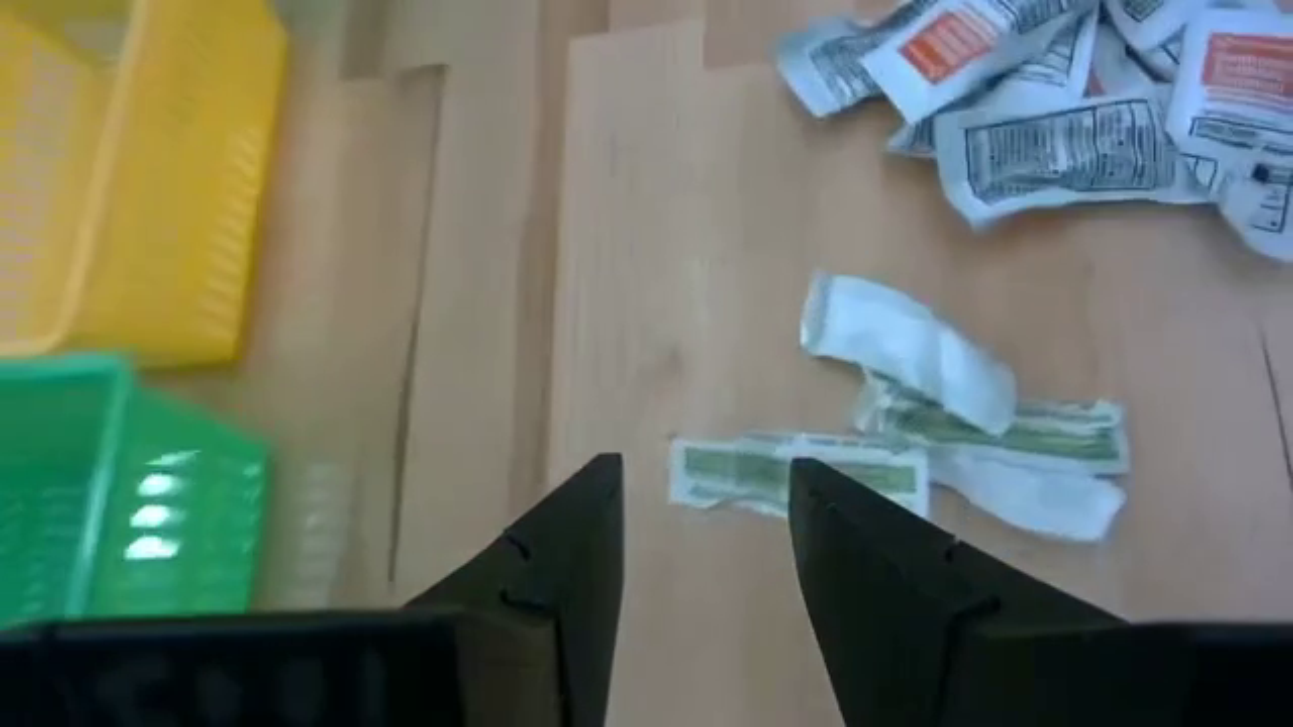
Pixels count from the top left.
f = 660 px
Prompt: To grasp the long white packet located at 869,326, what opening width is needed (inches)?
Response: 0.7 in

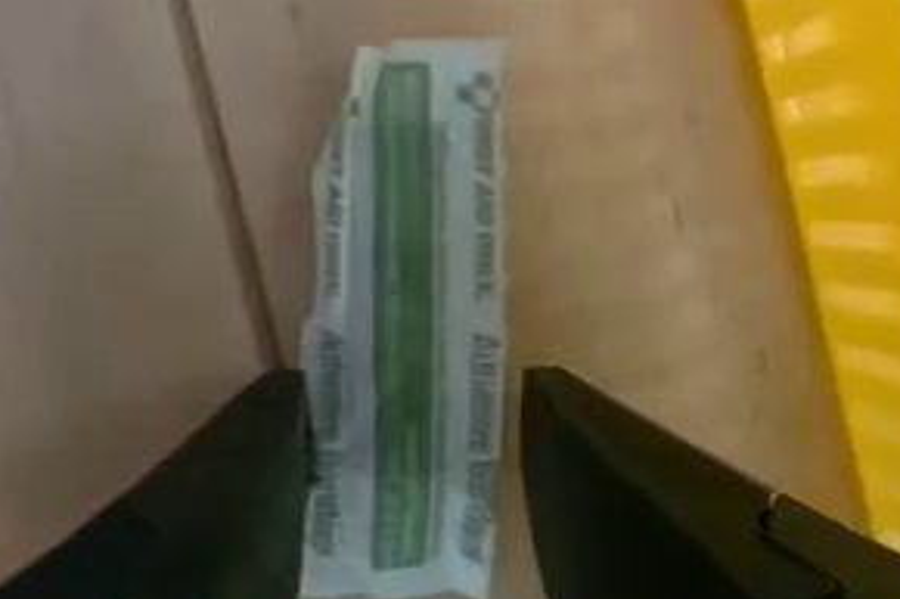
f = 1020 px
Prompt: To grasp the green-print packet, what opening width is needed (inches)?
Response: 0.8 in

